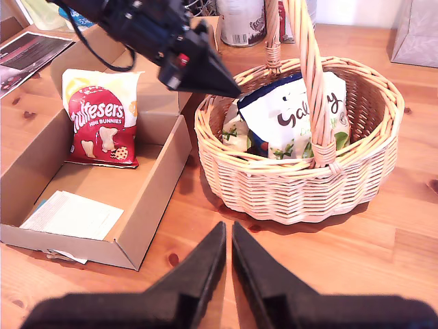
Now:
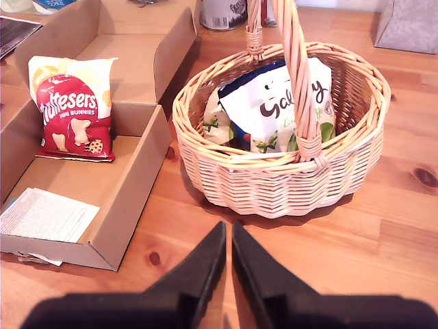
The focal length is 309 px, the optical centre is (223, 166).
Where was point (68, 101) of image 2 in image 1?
[98, 111]
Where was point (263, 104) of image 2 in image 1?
[280, 114]
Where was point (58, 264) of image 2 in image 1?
[83, 262]
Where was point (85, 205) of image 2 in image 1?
[110, 207]
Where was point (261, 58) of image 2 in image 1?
[279, 72]
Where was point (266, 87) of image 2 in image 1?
[284, 98]
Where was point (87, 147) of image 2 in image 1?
[113, 153]
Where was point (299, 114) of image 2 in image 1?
[314, 121]
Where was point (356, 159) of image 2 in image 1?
[370, 167]
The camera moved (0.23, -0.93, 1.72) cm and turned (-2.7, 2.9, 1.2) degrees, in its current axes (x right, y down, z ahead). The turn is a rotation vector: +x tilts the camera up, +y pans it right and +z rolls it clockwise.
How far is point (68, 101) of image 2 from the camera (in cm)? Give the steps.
In image 1: (98, 111)
Lens distortion: small
Corrected for the turn = (98, 111) rotated by (2.7, -2.9, -1.2) degrees = (77, 97)
Shift in x = 77 - 68 = 9 px, too small to triangulate
Depth by eye ≈ 40.5 cm
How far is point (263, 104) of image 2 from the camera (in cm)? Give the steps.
In image 1: (280, 114)
Lens distortion: small
Corrected for the turn = (280, 114) rotated by (2.7, -2.9, -1.2) degrees = (263, 98)
Shift in y = 98 - 104 = -6 px, too small to triangulate
Depth by eye ≈ 29.7 cm
